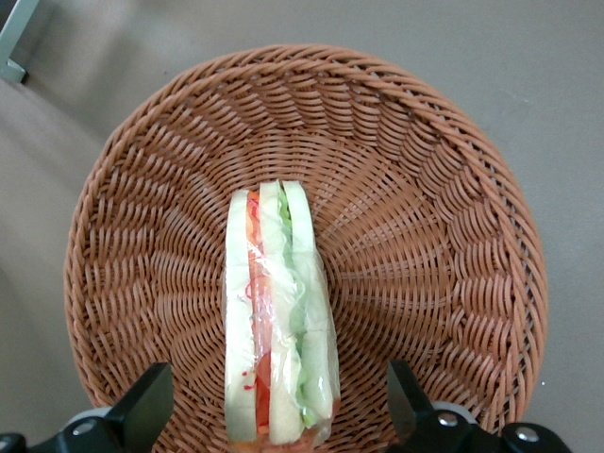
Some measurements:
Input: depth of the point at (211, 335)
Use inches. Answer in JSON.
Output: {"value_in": 10.6}
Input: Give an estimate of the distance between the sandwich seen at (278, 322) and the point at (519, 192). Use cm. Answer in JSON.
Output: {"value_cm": 13.9}
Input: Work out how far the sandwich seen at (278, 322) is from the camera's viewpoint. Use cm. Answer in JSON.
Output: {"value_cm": 16.9}
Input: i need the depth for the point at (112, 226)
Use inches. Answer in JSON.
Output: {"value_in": 10.2}
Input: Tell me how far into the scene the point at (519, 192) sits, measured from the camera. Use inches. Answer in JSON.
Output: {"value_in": 7.4}
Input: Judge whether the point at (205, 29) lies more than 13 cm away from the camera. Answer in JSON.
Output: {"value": true}
